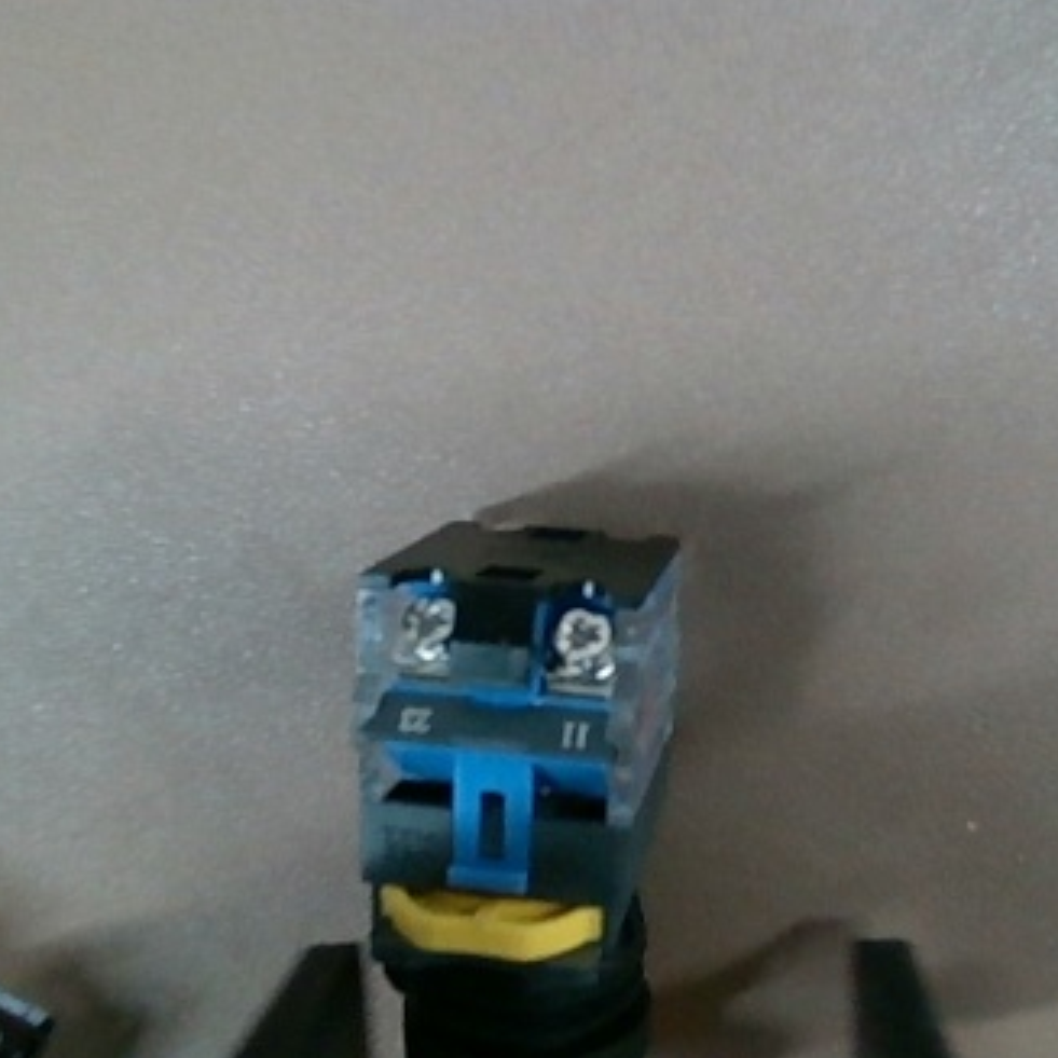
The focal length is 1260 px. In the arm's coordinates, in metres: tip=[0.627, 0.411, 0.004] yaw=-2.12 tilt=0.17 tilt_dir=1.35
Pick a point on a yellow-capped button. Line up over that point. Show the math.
Yellow-capped button: pixel (512, 829)
Where the gripper would land: (608, 994)
Gap right in the picture ≈ -0.003 m
Gap up in the picture ≈ 0.035 m
Picture right, in the arm's axes = (cos(yaw), sin(yaw)) = (cos(-2.12), sin(-2.12)) = (-0.522, -0.853)
Picture up, in the arm's axes = (-sin(yaw), cos(yaw)) = (0.853, -0.522)
Move = gap right · picture right + gap up · picture up = -0.003 · (-0.522, -0.853) + 0.035 · (0.853, -0.522) = (0.031, -0.016) m
Target = tip + move = (0.627, 0.411) + (0.031, -0.016) = (0.658, 0.395) m
Length of the move = √(0.031² + (-0.016)²) = 0.035 m
Lined up before the move (within 0.02 m)? 0.035 ≥ 0.02, so no
